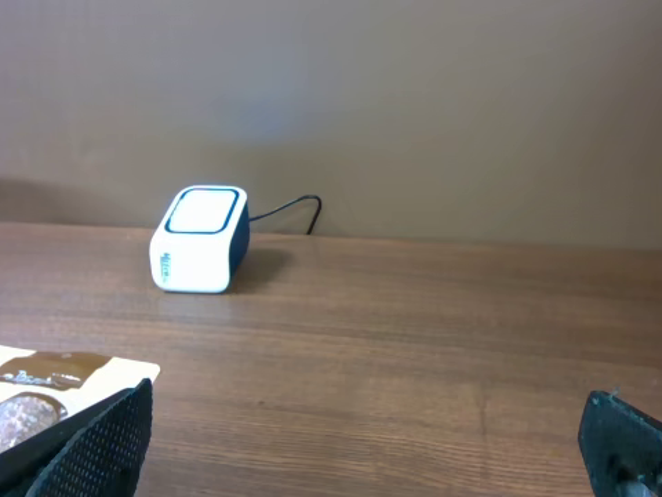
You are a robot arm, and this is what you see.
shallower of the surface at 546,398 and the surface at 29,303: the surface at 546,398
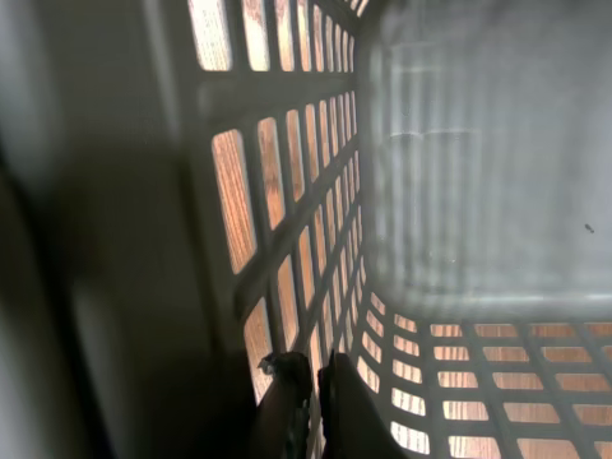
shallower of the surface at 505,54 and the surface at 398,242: the surface at 505,54
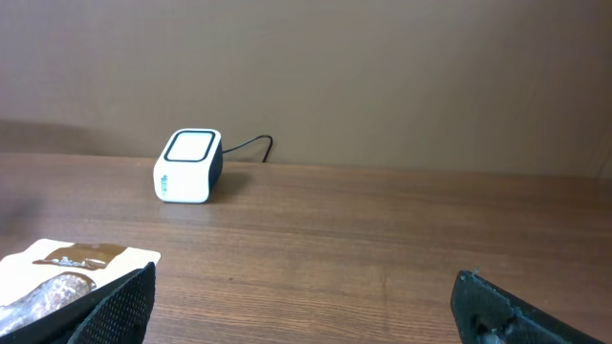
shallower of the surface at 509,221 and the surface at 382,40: the surface at 509,221
